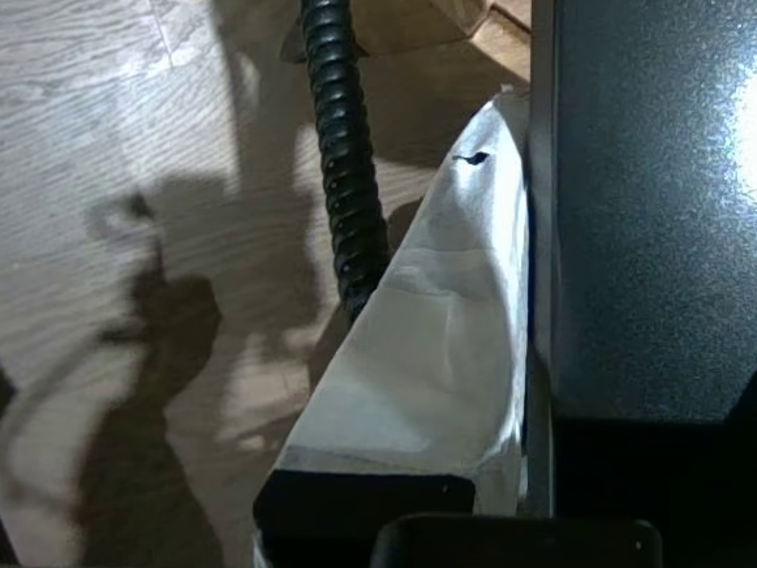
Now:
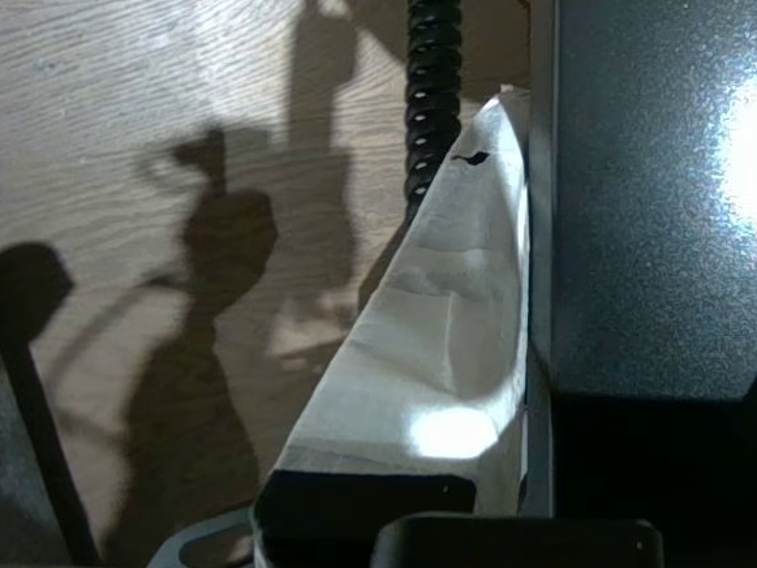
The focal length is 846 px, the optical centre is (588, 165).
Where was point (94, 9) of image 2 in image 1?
[14, 116]
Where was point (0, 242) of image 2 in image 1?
out of view
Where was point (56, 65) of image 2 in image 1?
out of view
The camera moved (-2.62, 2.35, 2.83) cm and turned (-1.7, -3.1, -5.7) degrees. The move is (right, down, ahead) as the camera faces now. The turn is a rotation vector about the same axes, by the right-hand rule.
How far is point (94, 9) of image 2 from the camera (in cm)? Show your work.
In image 1: (14, 116)
Lens distortion: small
With the camera's turn undone = (14, 116) rotated by (1.7, 3.1, 5.7) degrees = (85, 40)
Parallax in y = 40 - 9 = 31 px
Pixels from centre = 40 - 165 = -125 px
Depth = (focal length × move down - pixels from centre × move ahead) / parallax = (846 × 2.35 - (-125) × 2.83) / 31 = (1988.1 - (-353.75)) / 31 = 2341.85 / 31 = 75.5 cm
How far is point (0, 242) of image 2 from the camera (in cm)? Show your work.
In image 1: out of view, so can't triangulate
Depth by eye ≈ 73.8 cm
